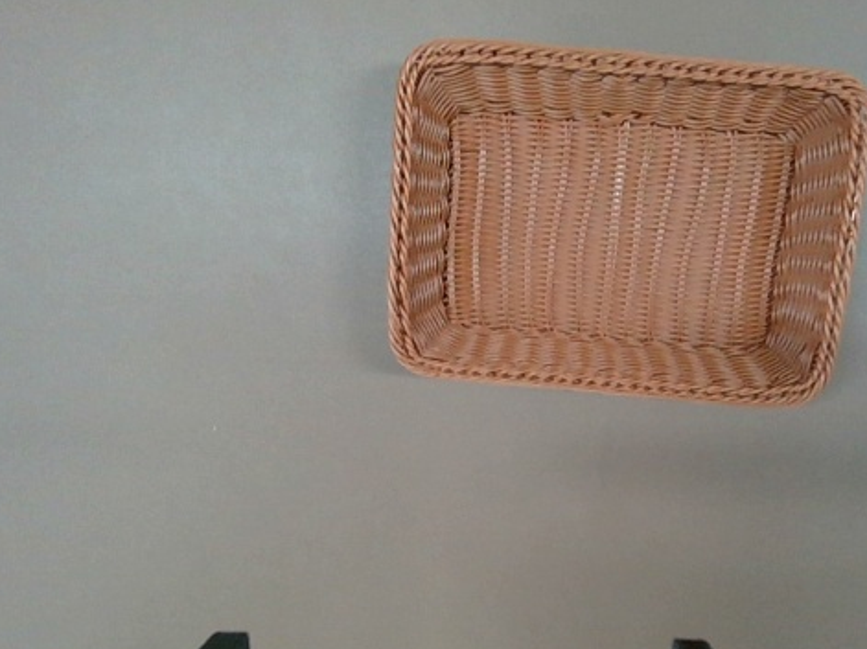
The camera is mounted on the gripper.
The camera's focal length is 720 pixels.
1. The brown basket width?
13.5 in.
2. Tell me how far into the scene the brown basket sits, measured from the camera.
22.7 in.
